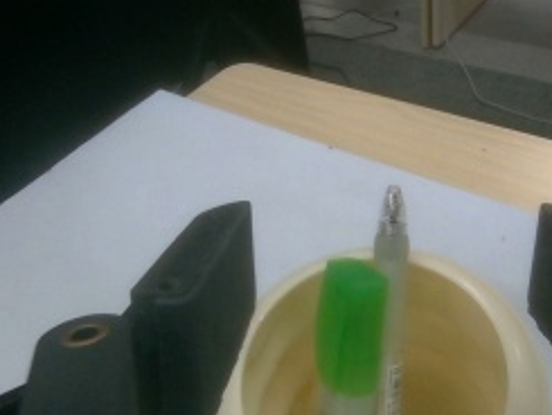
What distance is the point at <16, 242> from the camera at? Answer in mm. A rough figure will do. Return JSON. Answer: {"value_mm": 373}
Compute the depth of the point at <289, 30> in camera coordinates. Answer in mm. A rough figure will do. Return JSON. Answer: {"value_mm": 1431}
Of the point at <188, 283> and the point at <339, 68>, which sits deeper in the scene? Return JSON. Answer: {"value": "point at <339, 68>"}
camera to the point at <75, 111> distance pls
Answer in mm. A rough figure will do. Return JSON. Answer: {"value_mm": 1007}
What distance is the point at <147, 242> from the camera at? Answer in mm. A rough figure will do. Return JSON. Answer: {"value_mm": 343}
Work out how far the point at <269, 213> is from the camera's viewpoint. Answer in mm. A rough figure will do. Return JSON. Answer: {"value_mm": 336}
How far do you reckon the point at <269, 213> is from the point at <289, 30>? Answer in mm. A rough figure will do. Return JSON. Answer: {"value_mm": 1213}
